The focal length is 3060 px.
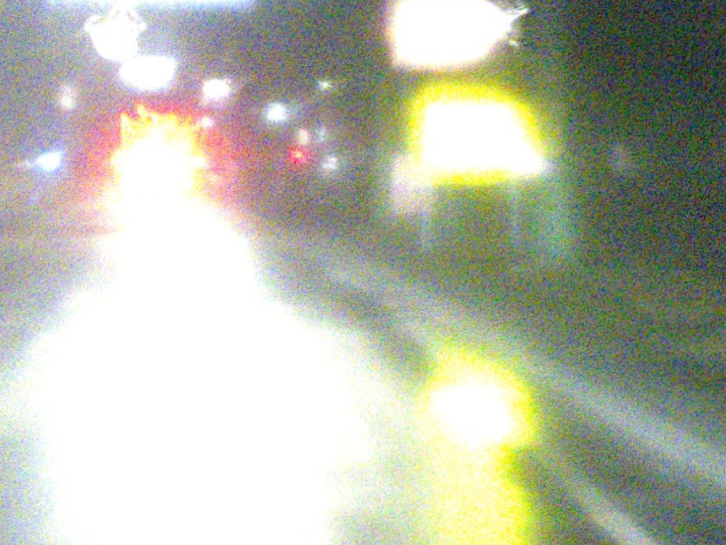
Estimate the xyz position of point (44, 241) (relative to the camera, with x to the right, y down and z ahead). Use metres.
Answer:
(-7.69, -0.74, 73.67)

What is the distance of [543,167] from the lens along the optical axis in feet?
111

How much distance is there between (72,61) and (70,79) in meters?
0.47

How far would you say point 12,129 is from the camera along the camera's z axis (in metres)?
73.5

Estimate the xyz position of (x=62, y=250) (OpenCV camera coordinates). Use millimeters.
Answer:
(-7265, -530, 73804)

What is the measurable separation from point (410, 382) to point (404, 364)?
21 cm

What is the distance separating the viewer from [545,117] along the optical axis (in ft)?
111

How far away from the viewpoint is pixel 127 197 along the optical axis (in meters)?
73.8

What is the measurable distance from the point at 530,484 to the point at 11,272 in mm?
41184

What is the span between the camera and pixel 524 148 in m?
33.8

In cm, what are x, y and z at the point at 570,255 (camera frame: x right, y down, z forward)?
(199, -17, 2954)

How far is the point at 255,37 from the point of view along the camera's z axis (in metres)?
73.7

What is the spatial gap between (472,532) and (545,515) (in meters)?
0.81

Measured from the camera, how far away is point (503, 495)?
1387 inches

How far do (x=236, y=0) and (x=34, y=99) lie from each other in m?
5.43

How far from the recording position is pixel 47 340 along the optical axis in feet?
242

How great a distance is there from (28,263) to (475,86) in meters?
41.1

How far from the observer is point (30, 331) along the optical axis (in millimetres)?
73673
